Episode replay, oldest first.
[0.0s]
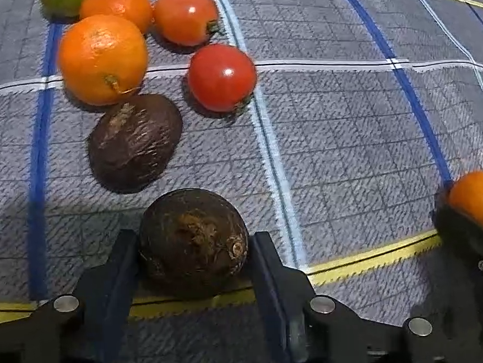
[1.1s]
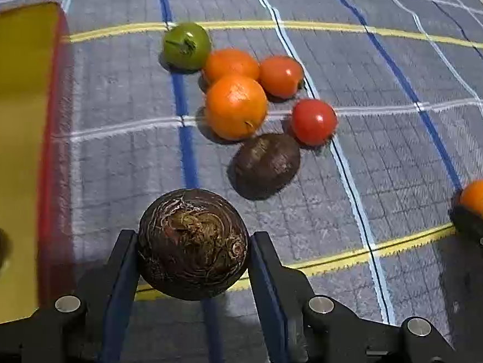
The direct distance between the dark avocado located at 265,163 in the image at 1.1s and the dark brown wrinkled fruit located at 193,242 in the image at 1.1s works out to 92 millimetres.
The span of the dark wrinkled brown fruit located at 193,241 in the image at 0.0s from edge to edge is 36 millimetres.
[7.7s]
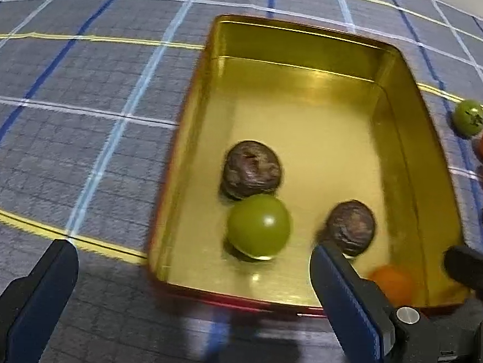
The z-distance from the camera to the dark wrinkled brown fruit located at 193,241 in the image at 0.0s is 104 millimetres.
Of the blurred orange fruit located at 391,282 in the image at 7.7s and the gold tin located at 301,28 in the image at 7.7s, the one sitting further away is the gold tin.
